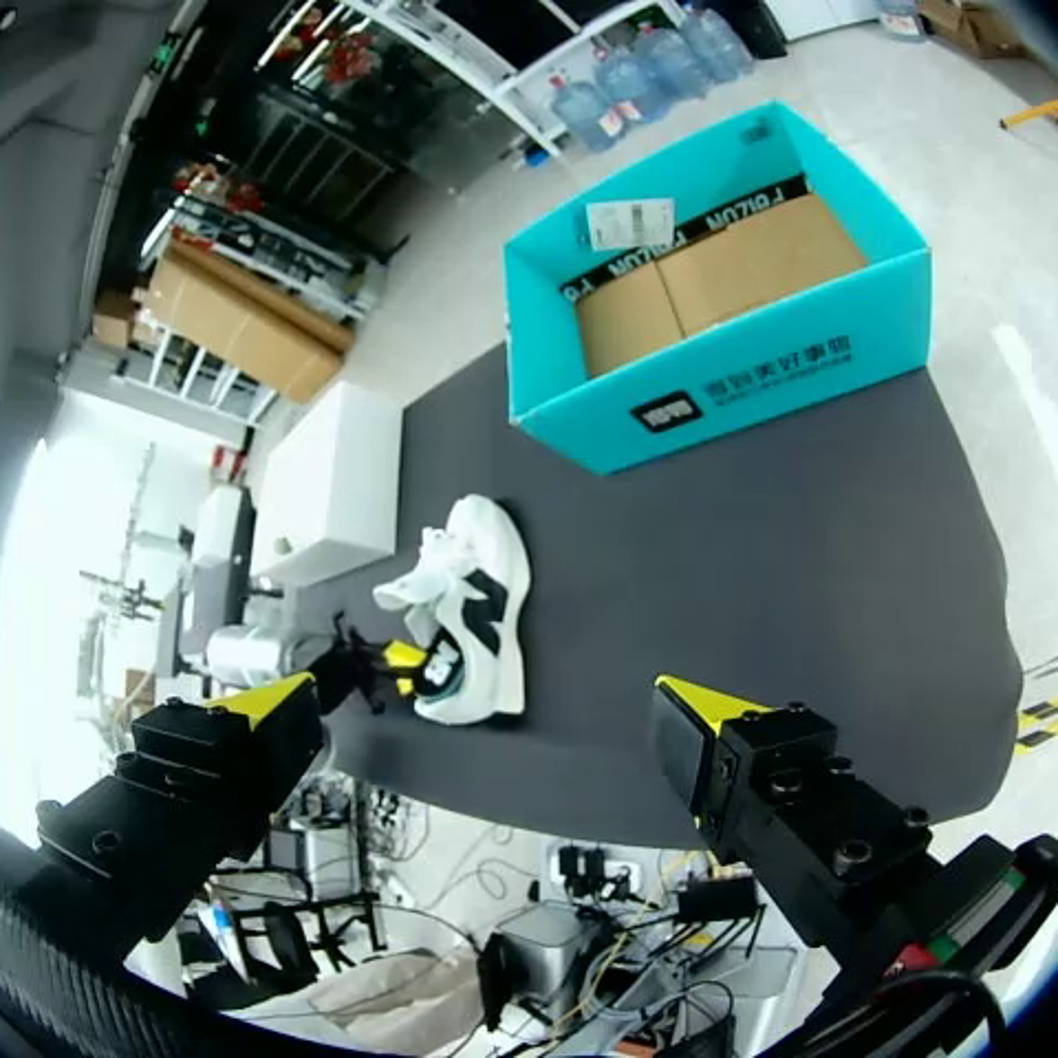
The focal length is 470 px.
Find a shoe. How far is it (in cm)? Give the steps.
Pixel: (463, 594)
Edge pixels: (433, 530), (500, 712)
Size in pixels = √((500 - 433)² + (712 - 530)²) = 194 px
Physical size ≈ 23.5 cm
Distance from the camera = focal length · physical size / size in pixels = 470 · 23.5 / 194 = 56.9 cm
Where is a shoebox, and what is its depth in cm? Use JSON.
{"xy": [677, 373], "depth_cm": 34.2}
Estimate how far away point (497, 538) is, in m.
0.558
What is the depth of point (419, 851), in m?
1.564
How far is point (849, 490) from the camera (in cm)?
32.4
